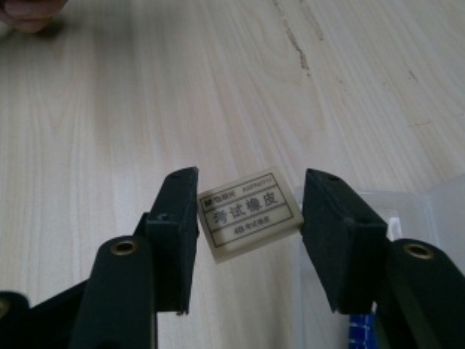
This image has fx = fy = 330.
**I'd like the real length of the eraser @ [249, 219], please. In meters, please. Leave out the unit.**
0.026

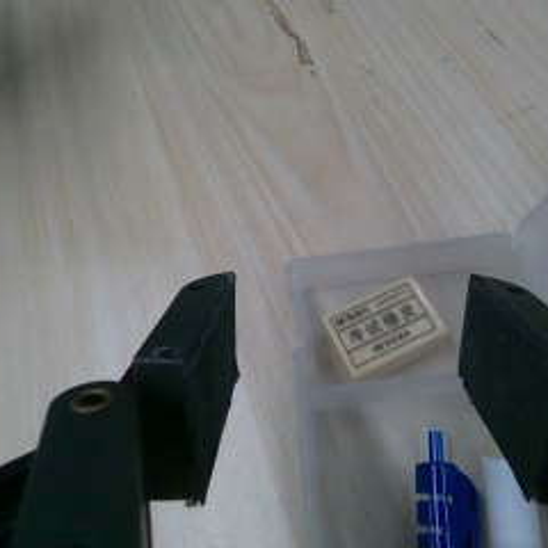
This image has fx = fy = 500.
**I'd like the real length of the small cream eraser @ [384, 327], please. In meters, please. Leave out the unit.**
0.031

